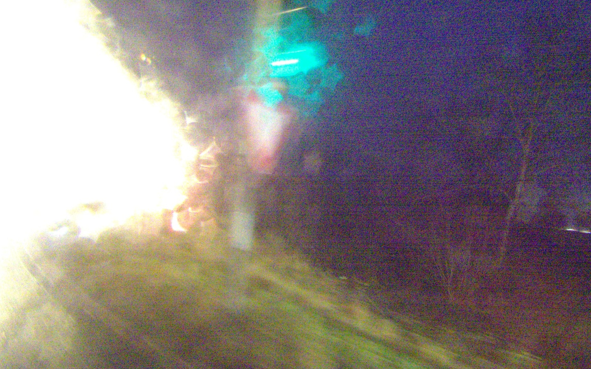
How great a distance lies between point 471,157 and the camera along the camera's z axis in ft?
92.6

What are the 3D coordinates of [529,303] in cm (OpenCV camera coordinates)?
(1421, 695, 1998)

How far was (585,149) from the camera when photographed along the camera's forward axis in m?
19.6

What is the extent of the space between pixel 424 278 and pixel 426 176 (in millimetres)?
18634

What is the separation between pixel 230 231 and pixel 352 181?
26.8m

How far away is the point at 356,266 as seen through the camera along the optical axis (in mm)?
25159

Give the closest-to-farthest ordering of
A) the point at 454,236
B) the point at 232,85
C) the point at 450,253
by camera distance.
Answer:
1. the point at 232,85
2. the point at 454,236
3. the point at 450,253

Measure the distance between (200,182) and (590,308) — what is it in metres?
26.0

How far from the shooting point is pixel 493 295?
765 inches

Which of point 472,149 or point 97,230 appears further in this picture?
point 472,149

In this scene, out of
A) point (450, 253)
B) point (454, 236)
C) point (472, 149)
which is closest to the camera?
point (454, 236)

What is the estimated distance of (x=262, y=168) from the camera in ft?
10.9

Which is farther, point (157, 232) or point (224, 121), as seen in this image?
point (157, 232)

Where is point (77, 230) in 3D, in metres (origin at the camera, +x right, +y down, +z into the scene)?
(-4.34, 0.89, 6.74)

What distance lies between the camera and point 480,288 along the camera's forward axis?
19.9m

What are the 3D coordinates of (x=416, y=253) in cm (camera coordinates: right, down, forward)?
(855, 473, 2341)

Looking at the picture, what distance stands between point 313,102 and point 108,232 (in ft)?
18.3

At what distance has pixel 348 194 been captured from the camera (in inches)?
1314

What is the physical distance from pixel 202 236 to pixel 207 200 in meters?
12.2

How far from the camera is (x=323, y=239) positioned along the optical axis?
82.3 ft

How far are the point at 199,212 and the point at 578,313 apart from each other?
22002 mm

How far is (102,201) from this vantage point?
12.1 metres

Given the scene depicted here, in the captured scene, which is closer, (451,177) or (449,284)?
(449,284)
